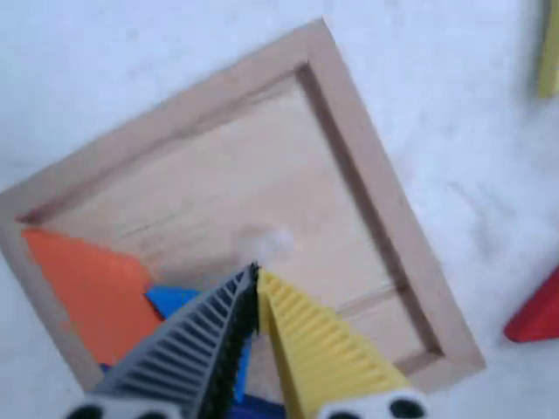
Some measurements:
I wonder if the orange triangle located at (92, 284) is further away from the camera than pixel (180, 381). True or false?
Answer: true
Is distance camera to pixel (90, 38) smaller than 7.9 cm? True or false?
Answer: false
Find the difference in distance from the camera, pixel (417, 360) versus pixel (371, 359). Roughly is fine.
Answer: 6 cm
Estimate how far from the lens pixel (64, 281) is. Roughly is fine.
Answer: 15 cm
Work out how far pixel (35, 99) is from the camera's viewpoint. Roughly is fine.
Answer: 15 cm
